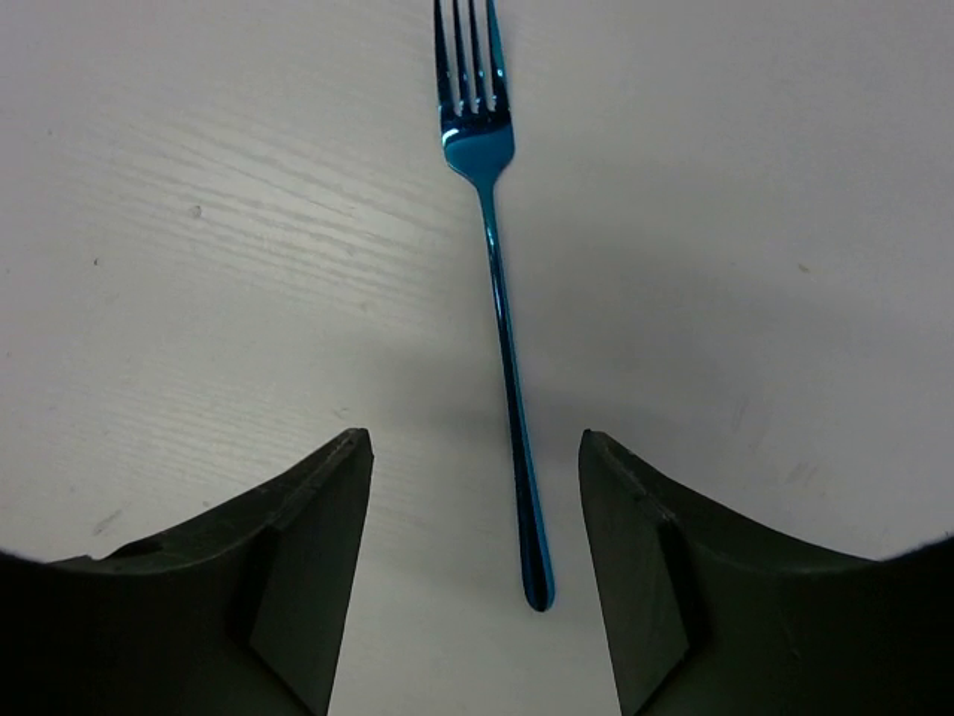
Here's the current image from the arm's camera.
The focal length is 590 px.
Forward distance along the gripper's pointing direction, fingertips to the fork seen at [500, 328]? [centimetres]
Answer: 5.9 centimetres
